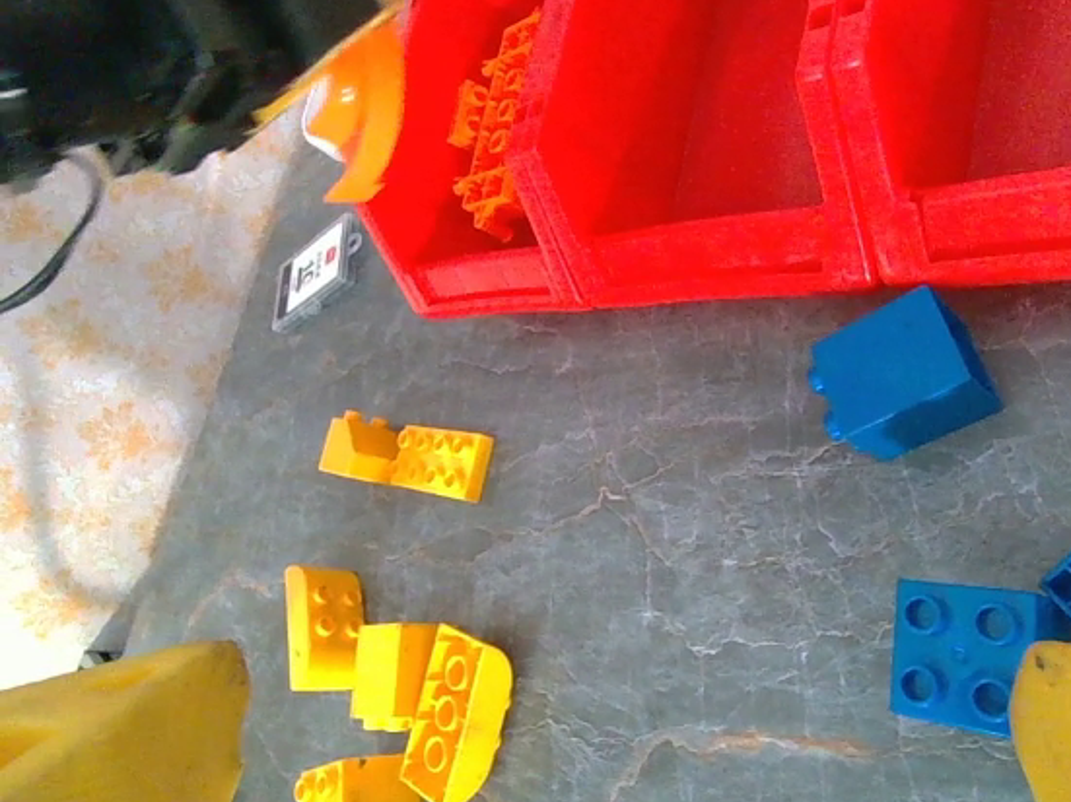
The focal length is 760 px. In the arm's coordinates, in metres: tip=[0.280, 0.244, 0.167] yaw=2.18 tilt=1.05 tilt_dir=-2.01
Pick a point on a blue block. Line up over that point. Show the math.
Blue block: pixel (900, 371)
Spot straight below the gripper: (949, 691)
Offset right in the image ≈ -0.002 m
Offset up in the image ≈ 0.082 m
Image right, in the arm's axes = (cos(yaw), sin(yaw)) = (cos(2.18), sin(2.18)) = (-0.572, 0.820)
Image up, in the arm's axes = (-sin(yaw), cos(yaw)) = (-0.820, -0.572)
Move = offset right * image right + offset up * image up = -0.002 * (-0.572, 0.820) + 0.082 * (-0.820, -0.572) = (-0.066, -0.049) m
Goal = tip + move = (0.280, 0.244) + (-0.066, -0.049) = (0.214, 0.195) m
Length of the move = sqrt((-0.066)^2 + (-0.049)^2) = 0.082 m
Lined up already (within 0.02 m)? 0.082 >= 0.02, so no
